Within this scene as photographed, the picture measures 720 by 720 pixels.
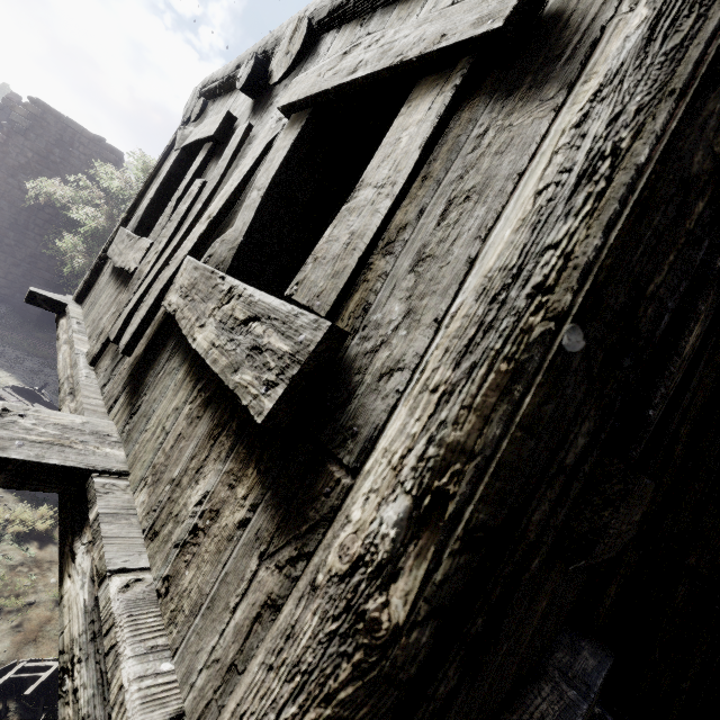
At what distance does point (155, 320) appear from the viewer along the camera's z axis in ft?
6.87

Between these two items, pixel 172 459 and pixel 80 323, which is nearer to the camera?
pixel 172 459

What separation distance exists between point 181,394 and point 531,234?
142 cm

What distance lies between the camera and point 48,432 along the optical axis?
1.52 meters

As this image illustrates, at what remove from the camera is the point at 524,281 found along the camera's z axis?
2.25 ft

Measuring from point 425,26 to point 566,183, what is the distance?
3.09ft

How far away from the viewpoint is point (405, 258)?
3.15 ft

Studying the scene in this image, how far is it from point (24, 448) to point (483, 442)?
1.65 metres

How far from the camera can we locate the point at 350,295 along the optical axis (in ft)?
3.44

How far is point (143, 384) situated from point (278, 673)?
157cm

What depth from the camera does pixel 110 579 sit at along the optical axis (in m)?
1.06

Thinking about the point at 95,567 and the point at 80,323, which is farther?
the point at 80,323

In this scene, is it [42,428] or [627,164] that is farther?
[42,428]

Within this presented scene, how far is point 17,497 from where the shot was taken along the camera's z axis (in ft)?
25.8

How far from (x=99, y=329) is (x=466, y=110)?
3.00m

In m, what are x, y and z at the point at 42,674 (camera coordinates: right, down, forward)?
(-4.10, 4.06, 4.65)

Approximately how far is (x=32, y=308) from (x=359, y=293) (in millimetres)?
26691

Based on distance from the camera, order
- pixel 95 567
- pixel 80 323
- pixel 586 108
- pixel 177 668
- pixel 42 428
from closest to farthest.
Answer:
pixel 586 108, pixel 177 668, pixel 95 567, pixel 42 428, pixel 80 323

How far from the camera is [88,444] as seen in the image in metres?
1.57

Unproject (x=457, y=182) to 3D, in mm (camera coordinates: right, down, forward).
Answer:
(258, -470, 956)

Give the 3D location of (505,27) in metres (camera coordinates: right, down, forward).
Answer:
(0.40, -0.90, 0.98)

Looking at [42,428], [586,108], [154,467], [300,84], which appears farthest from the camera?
[300,84]

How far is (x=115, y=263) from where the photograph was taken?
3.11 metres
